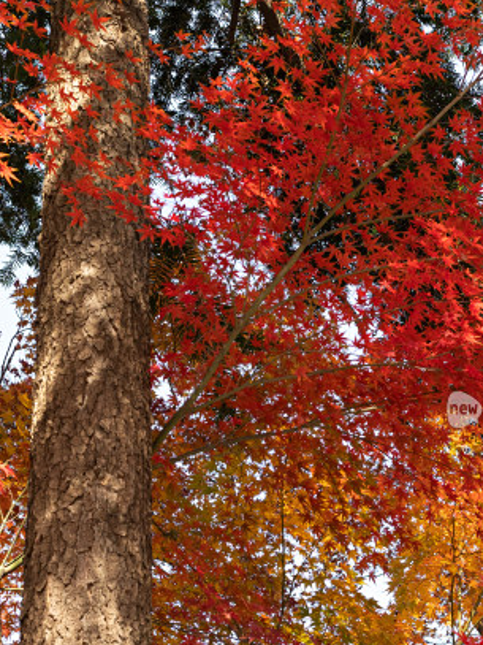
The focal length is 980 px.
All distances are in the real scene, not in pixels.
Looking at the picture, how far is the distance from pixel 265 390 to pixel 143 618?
6.89 feet

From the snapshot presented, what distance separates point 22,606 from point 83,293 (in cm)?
139

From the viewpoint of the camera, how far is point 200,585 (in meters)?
6.33

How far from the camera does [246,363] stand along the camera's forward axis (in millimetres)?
5993

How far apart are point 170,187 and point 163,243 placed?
1779 mm

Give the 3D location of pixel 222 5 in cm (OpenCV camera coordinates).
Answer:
(-16, -272, 871)

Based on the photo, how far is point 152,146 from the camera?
513 cm

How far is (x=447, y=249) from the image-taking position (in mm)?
4802

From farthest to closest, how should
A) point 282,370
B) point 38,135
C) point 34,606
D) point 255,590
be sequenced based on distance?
1. point 255,590
2. point 282,370
3. point 38,135
4. point 34,606

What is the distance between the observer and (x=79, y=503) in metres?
3.91

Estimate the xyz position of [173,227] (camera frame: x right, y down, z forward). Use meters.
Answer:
(-0.38, -0.52, 5.47)

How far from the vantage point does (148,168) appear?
4798 mm

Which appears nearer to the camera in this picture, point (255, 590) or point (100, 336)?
point (100, 336)

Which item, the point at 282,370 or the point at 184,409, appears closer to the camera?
the point at 184,409

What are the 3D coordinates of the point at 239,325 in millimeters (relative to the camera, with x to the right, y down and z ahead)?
(-7, 17, 4367)

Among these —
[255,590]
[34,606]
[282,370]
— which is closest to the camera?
[34,606]

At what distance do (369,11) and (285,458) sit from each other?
2.94 m

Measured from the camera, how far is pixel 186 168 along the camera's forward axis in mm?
5107

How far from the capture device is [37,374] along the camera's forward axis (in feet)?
14.5

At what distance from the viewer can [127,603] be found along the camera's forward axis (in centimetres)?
377

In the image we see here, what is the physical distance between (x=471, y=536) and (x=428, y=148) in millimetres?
3779

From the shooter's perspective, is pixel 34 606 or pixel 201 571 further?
pixel 201 571

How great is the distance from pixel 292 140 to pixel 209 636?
3.42m
